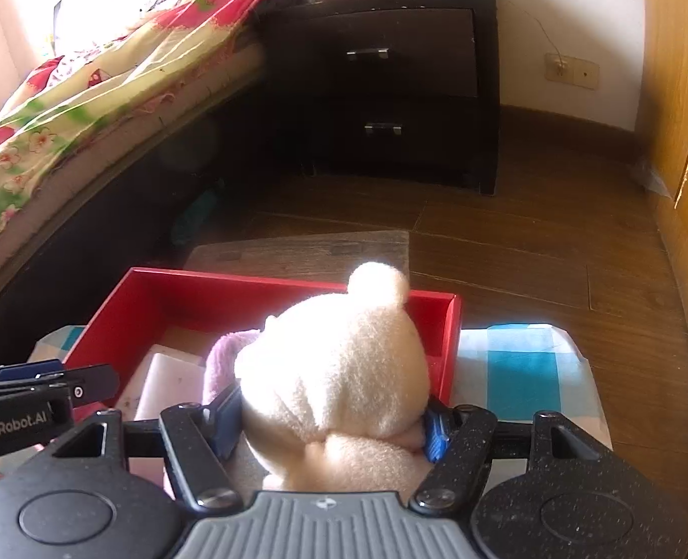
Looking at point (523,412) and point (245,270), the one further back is point (245,270).
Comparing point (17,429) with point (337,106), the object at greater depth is point (337,106).
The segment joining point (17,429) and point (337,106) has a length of 893 mm.
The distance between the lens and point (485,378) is 245 mm.
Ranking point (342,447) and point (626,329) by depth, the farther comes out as point (626,329).
